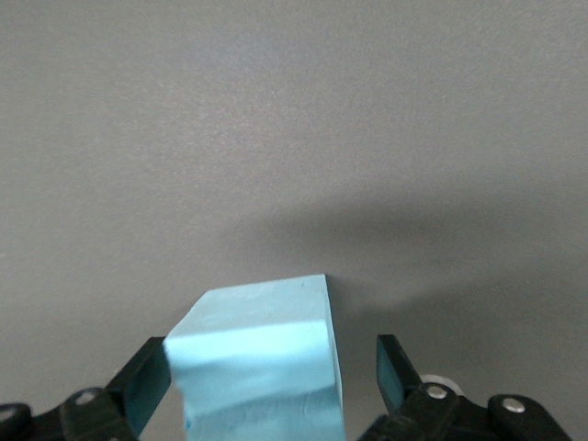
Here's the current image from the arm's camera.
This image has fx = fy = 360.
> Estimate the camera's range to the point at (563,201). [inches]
Around 6.5 inches
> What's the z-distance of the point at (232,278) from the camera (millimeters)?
Around 178 millimeters
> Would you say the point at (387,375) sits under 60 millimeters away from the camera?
Nope
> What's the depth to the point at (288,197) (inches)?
Around 6.8 inches
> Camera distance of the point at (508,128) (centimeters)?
Around 16.3 centimeters
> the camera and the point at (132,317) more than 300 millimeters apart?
Nope
